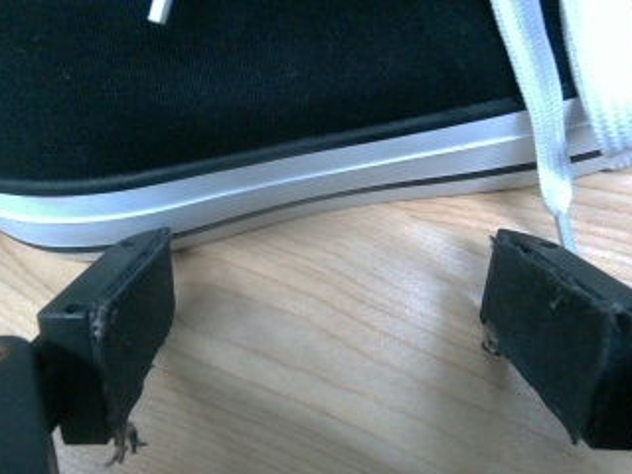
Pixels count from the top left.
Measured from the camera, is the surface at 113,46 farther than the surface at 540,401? no
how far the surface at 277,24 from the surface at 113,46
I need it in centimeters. 2.8 cm
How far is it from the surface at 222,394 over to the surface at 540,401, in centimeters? 7.1 cm
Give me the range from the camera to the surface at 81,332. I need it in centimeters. 5.7 cm
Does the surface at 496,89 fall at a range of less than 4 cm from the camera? no
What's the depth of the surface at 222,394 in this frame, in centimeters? 9.6 cm
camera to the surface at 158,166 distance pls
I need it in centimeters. 8.0 cm
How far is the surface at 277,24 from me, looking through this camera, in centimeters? 7.6 cm
